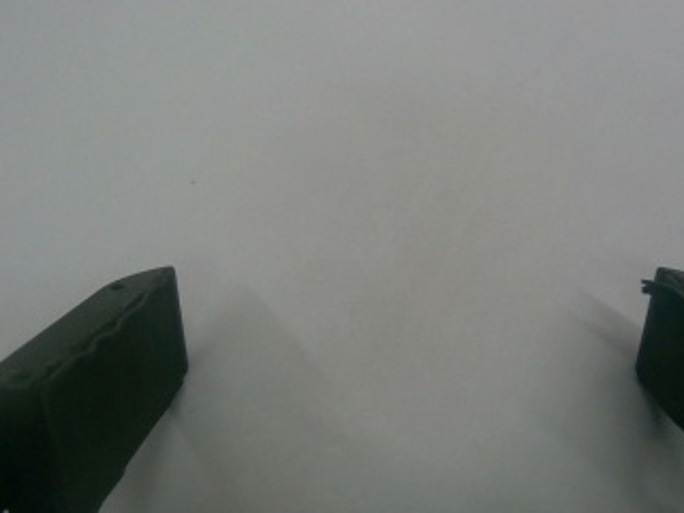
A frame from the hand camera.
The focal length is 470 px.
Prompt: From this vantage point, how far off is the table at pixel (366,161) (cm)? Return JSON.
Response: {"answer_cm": 11.9}

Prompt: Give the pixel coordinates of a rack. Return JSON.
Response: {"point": null}

